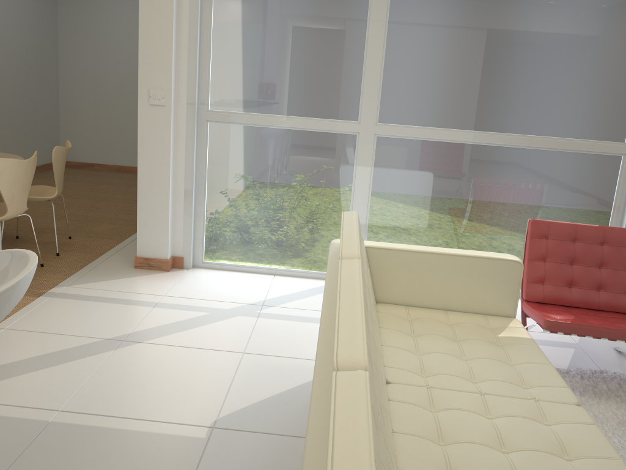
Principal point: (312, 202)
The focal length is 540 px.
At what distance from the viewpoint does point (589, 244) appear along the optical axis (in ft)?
10.7

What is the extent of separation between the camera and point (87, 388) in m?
2.62

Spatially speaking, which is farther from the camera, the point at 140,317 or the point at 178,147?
the point at 178,147

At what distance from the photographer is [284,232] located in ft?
14.2

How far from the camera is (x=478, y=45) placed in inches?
155

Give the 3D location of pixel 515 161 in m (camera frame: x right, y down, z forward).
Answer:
(1.53, -0.32, 4.09)

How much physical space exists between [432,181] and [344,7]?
57.2 inches

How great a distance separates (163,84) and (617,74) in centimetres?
331

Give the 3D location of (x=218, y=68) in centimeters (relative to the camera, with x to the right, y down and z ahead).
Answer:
(-72, -101, 410)

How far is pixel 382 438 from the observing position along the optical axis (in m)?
1.14

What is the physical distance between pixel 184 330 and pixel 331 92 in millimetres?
2007

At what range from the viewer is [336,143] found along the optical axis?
416 cm

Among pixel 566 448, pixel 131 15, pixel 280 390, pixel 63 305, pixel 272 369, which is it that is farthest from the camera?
pixel 131 15

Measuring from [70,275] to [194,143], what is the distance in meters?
1.35

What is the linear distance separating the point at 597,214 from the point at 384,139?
1.72 metres

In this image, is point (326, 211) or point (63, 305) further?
point (326, 211)

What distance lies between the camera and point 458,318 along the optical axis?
2684 millimetres

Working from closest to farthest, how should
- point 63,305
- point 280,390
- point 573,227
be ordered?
1. point 280,390
2. point 573,227
3. point 63,305

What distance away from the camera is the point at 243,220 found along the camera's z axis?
4325 millimetres

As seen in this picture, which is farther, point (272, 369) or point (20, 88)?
point (20, 88)

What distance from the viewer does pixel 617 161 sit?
4.04 metres

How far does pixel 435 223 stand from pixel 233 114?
178 cm

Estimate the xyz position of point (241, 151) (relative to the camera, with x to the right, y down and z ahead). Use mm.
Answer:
(-555, -401, 4215)
